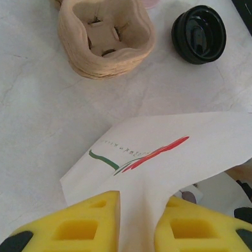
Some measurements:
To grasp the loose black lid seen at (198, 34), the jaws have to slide right.
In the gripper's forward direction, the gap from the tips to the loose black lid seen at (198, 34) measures 36 centimeters.
